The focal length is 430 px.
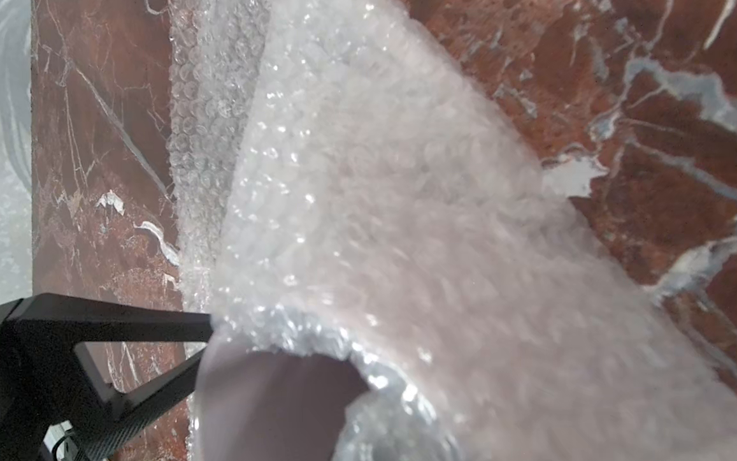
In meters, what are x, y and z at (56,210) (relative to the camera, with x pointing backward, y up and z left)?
(-0.431, 0.019, 0.323)

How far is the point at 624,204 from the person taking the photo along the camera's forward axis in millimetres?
128

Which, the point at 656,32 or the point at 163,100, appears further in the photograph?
the point at 163,100

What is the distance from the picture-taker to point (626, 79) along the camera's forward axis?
124 mm

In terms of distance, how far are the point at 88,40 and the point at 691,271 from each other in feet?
1.397

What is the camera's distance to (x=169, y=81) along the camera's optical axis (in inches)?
10.78

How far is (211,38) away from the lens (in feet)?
0.797

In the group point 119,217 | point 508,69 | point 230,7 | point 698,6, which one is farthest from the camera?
point 119,217

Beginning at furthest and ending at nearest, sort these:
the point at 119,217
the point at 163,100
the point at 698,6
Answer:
the point at 119,217 → the point at 163,100 → the point at 698,6

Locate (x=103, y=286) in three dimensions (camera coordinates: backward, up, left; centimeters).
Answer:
(-36.9, -4.6, 23.3)

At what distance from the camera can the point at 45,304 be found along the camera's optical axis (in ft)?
0.503

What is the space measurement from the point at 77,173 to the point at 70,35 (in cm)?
11.4

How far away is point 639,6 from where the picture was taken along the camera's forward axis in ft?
0.397

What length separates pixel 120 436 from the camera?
16.8 centimetres

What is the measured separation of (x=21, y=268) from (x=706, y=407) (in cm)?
70.6

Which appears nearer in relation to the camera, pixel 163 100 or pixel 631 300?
pixel 631 300

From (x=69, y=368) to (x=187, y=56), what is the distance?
18.0 centimetres

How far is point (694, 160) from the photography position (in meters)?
0.117

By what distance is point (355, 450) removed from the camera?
0.074m

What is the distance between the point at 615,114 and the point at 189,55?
23.4 centimetres

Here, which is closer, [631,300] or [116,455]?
[631,300]

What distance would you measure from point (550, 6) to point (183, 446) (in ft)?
1.079

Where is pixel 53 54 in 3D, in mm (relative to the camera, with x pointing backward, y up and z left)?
(-400, 158, 305)
